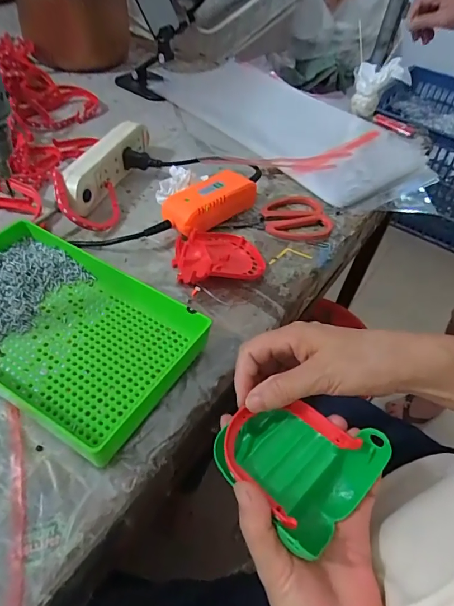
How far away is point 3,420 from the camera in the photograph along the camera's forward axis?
322 mm

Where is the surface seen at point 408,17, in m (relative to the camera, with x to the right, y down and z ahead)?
(0.280, -0.440, 0.621)

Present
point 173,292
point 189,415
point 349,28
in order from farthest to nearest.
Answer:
point 349,28
point 173,292
point 189,415

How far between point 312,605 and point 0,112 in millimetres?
348

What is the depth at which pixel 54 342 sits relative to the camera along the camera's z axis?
1.184ft

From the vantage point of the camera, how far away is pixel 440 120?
5.491ft

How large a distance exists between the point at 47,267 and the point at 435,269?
1.749 metres

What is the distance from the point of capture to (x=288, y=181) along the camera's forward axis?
587 mm

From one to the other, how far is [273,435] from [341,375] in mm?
68

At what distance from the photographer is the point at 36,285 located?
393mm

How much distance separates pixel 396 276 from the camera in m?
1.813

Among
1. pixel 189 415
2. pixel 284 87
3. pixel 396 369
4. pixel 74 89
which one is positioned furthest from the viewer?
pixel 284 87

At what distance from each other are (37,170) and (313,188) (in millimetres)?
379

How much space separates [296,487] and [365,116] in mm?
714

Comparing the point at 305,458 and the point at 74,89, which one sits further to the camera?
the point at 74,89

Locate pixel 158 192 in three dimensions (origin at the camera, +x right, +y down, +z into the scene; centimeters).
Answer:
(-9.0, -14.5, 53.0)

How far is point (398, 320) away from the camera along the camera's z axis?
1967mm

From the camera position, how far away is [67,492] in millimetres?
295

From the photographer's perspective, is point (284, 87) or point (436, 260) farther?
point (436, 260)

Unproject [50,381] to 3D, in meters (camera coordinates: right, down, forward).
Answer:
(-0.147, 0.065, 0.335)

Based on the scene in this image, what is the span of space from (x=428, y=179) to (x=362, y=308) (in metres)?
1.406

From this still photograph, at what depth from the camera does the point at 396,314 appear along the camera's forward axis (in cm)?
196.4

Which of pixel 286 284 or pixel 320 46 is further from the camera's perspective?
pixel 320 46
